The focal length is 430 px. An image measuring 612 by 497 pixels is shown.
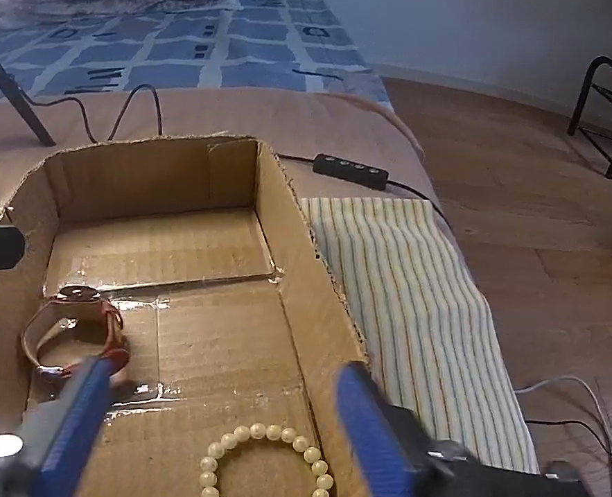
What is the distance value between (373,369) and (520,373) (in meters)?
0.546

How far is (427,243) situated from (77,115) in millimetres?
423

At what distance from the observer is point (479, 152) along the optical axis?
1.242 m

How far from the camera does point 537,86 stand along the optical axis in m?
1.634

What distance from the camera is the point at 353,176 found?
0.389 meters

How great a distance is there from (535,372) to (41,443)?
0.771 metres

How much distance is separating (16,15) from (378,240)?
1174mm

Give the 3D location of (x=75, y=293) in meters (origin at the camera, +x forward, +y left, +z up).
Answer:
(0.221, 0.132, -0.027)

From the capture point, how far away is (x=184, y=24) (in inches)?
33.45

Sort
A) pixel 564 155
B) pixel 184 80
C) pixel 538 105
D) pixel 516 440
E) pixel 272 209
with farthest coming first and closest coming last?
1. pixel 538 105
2. pixel 564 155
3. pixel 184 80
4. pixel 272 209
5. pixel 516 440

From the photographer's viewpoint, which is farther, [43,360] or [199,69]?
[199,69]

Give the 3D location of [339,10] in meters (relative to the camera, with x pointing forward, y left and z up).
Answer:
(1.432, -0.166, 0.885)

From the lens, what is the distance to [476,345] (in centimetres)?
27.2

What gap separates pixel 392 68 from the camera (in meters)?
1.596

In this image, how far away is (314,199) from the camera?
356 millimetres

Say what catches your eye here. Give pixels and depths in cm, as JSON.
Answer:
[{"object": "cardboard box", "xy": [294, 243], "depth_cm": 25.0}]

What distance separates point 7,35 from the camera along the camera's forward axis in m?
0.828

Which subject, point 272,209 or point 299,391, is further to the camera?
point 272,209
